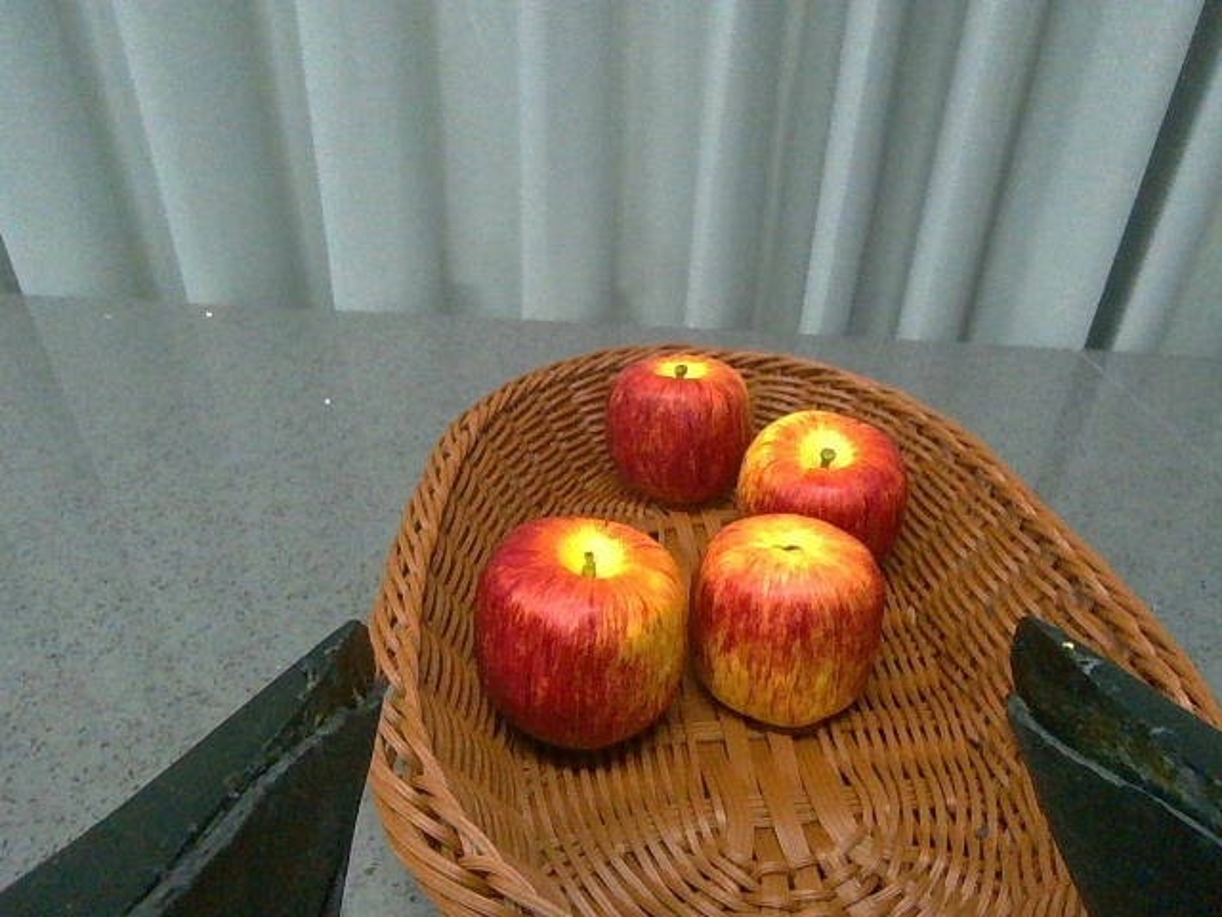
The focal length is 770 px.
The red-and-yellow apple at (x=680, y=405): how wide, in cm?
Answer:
6.8 centimeters
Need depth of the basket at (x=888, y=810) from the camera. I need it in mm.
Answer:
235 millimeters
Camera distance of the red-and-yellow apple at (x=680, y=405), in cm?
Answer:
34.1 centimeters
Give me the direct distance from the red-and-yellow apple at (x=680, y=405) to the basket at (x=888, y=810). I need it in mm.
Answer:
180 millimeters
